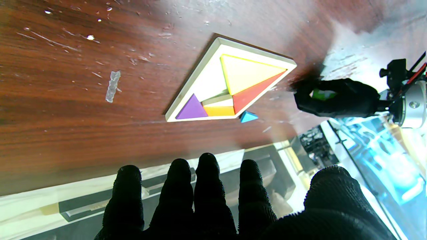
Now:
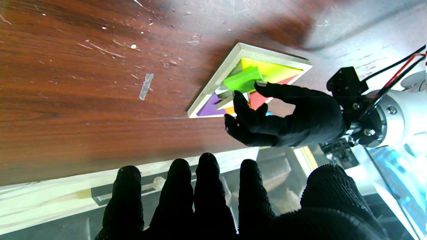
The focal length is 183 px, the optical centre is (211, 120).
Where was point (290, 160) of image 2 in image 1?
[275, 161]
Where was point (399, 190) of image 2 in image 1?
[376, 186]
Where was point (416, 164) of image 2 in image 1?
[391, 161]
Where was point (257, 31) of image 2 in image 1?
[238, 24]
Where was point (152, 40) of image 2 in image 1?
[114, 30]
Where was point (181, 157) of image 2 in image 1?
[163, 163]
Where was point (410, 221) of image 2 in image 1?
[388, 217]
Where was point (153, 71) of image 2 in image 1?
[119, 68]
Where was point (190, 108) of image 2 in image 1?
[168, 111]
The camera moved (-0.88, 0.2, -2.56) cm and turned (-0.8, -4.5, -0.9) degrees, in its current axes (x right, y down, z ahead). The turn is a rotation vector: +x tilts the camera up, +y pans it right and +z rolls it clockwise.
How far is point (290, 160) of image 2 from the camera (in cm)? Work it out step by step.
Same point in image 1: (275, 161)
Lens distortion: small
Without the rotation = (275, 161) rotated by (0.8, 4.5, 0.9) degrees = (291, 161)
Disparity in x = 291 - 290 = 1 px, too small to triangulate
Depth by eye ≈ 98.8 cm
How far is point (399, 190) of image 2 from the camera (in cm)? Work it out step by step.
Same point in image 1: (376, 186)
Lens distortion: too large to triangulate
Depth by eye ≈ 148.8 cm
